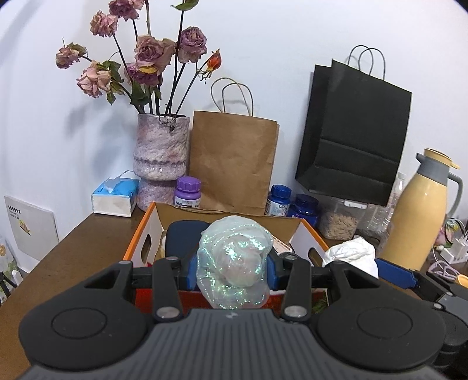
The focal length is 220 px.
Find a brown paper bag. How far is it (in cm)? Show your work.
Location: (234, 164)
Opposite edges: (191, 140), (275, 150)
Size in pixels = sqrt((275 - 191)**2 + (150 - 140)**2) = 85 px
True size ~ 20.5 cm
Distance from the camera = focal length * true size / size in pixels = 220 * 20.5 / 85 = 53.1 cm
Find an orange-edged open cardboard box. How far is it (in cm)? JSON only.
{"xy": [137, 240], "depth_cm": 30.0}
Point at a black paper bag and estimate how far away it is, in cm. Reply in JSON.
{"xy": [357, 131], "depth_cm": 44.2}
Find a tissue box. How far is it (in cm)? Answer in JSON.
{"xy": [115, 196], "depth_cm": 45.0}
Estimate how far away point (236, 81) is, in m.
0.505
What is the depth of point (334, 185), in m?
0.480
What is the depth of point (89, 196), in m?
0.624
